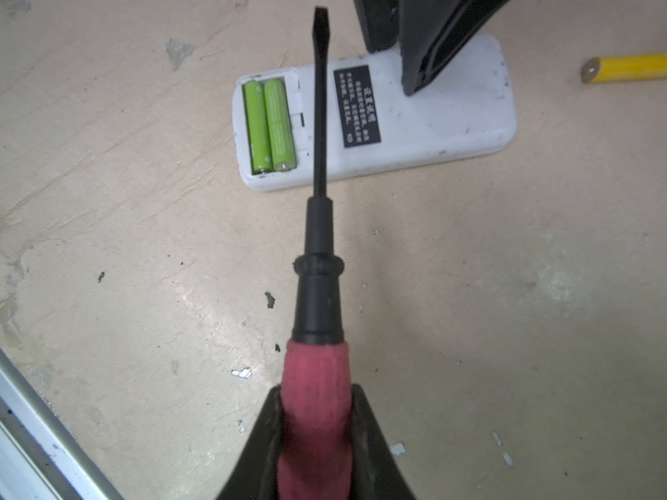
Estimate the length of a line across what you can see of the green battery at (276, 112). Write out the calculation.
Real size ≈ 4.2 cm
Opposite edges: (272, 78), (285, 170)
Apparent size = √((285 - 272)² + (170 - 78)²) = 93 px
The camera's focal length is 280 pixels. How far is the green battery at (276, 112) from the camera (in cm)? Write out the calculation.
Depth = focal length × real size / apparent size = 280 × 4.2 / 93 = 12.6 cm
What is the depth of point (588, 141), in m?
0.141
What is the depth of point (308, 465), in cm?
7.3
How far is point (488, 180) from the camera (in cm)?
14.2
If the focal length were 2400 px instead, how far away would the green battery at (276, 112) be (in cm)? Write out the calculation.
Depth = focal length × real size / apparent size = 2400 × 4.2 / 93 = 108.4 cm
